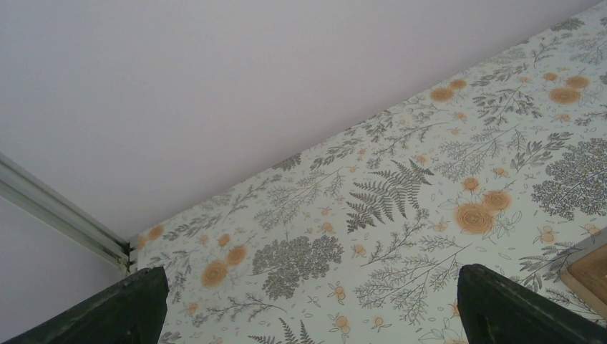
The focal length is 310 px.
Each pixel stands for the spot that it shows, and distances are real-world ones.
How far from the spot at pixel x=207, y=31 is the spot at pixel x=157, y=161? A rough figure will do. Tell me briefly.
roughly 9 inches
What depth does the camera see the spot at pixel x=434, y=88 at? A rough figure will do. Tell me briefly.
About 23 inches.
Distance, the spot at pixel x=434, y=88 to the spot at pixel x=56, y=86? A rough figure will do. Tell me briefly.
About 23 inches.
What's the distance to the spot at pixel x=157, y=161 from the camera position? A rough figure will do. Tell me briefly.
19 inches, roughly.
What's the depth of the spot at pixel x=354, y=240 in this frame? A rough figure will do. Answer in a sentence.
That's 17 inches.
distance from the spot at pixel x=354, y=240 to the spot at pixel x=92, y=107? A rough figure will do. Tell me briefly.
About 16 inches apart.
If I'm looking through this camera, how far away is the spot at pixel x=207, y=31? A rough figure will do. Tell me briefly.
Close to 16 inches.
